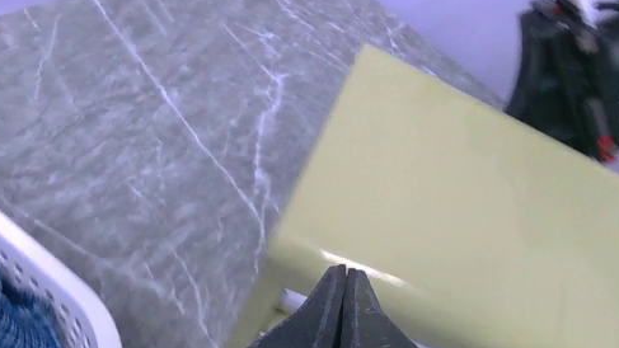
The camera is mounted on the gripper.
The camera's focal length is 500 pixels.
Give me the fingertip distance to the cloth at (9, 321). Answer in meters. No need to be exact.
The cloth at (9, 321) lies roughly 0.24 m from the fingertips.
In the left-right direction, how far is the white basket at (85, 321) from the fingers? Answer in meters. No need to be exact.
To line the gripper up with the white basket at (85, 321), it needs to move 0.14 m left.
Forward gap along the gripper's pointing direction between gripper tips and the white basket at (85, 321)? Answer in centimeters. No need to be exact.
Only counting the approach direction, the white basket at (85, 321) is forward of the fingertip plane by 4 cm.
